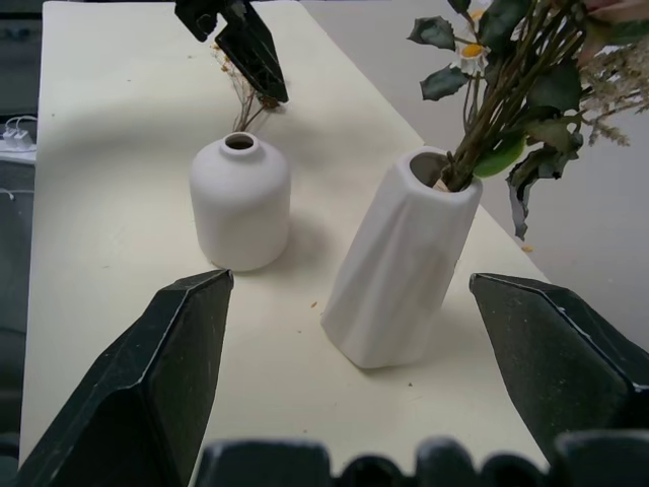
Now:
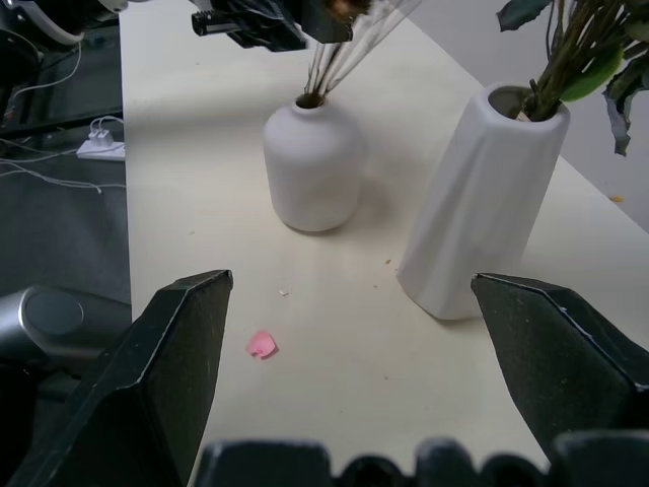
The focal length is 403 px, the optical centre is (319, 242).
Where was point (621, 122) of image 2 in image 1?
[520, 209]
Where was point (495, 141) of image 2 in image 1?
[414, 207]
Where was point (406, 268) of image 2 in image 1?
[330, 315]
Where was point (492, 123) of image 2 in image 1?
[412, 189]
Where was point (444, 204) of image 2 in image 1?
[367, 259]
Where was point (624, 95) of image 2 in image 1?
[523, 184]
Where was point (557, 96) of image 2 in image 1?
[470, 170]
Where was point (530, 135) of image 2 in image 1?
[446, 205]
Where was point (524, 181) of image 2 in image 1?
[441, 244]
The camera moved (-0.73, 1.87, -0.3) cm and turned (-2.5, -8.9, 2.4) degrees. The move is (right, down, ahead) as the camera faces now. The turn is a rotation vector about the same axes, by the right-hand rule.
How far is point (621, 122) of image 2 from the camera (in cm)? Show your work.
In image 1: (520, 209)
Lens distortion: small
Corrected for the turn = (520, 209) rotated by (2.5, 8.9, -2.4) degrees = (605, 176)
Shift in y = 176 - 122 = 54 px
Pixels from centre = 176 - 242 = -66 px
Depth = (focal length · move down - pixels from centre · move ahead) / shift = (403 · 1.87 - (-66) · (-0.3)) / 54 = (753.61 - 19.8) / 54 = 733.81 / 54 = 13.6 cm
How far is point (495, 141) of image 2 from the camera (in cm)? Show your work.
In image 1: (414, 207)
Lens distortion: small
Corrected for the turn = (414, 207) rotated by (2.5, 8.9, -2.4) degrees = (482, 181)
Shift in y = 181 - 141 = 40 px
Pixels from centre = 181 - 242 = -61 px
Depth = (focal length · move down - pixels from centre · move ahead) / shift = (403 · 1.87 - (-61) · (-0.3)) / 40 = (753.61 - 18.3) / 40 = 735.31 / 40 = 18.4 cm
